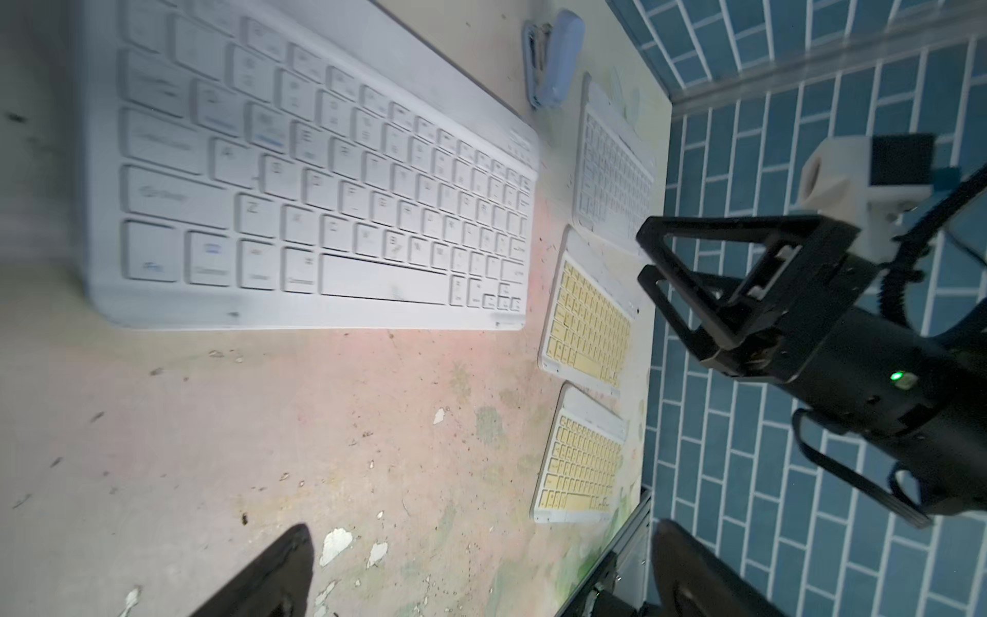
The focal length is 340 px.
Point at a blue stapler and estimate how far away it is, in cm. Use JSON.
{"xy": [553, 43], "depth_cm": 27.4}
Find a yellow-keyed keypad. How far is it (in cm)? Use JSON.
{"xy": [584, 464], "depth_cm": 45.7}
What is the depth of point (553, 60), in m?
0.28
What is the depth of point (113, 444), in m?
0.14
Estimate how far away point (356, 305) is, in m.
0.18
